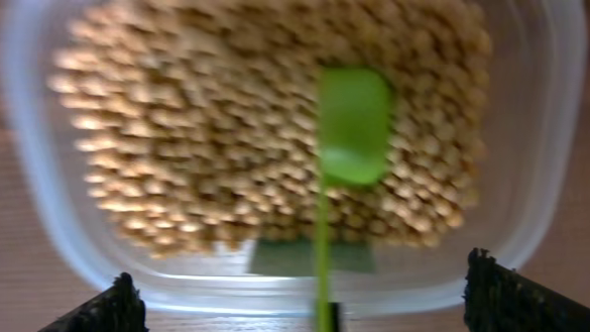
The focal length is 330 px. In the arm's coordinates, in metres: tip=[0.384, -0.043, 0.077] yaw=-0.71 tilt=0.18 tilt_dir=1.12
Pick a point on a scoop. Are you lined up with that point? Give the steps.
Scoop: at (354, 97)
Spot straight below the gripper: (296, 245)
Error right in the image ≈ 0.019 m
Error up in the image ≈ 0.057 m
Image right, in the arm's axes = (cos(yaw), sin(yaw)) = (cos(-0.71), sin(-0.71)) = (0.758, -0.652)
Image up, in the arm's axes = (-sin(yaw), cos(yaw)) = (0.652, 0.758)
Move = error right × image right + error up × image up = 0.019 × (0.758, -0.652) + 0.057 × (0.652, 0.758) = (0.052, 0.031) m
New position = tip + move = (0.384, -0.043) + (0.052, 0.031) = (0.436, -0.012) m
Distance to move = √(0.052² + 0.031²) = 0.061 m
Lined up (within 0.02 m)? 0.061 ≥ 0.02, so no
